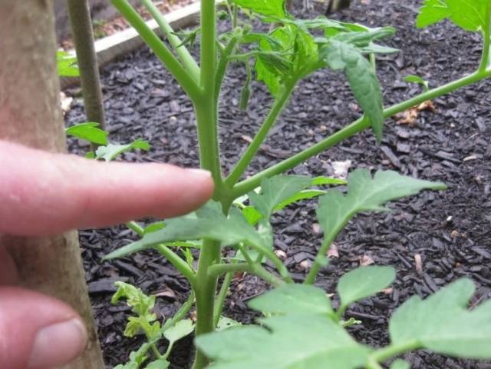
Q1. Length of the dry leaf fragment located at (414, 113) (longest side)? I need it in centimeters. A rough figure will do. Don't use digits.
A1. Three centimetres.

Q2. What's the range from the camera to the green leaf located at (201, 230)? I need it in centimeters. A rough figure will do. Don't use digits.
A2. Thirty-five centimetres.

Q3. What distance separates the dry leaf fragment located at (414, 113) from the camera? I need it in centimeters. A rough figure will do. Don't use digits.
A3. Seventy-six centimetres.

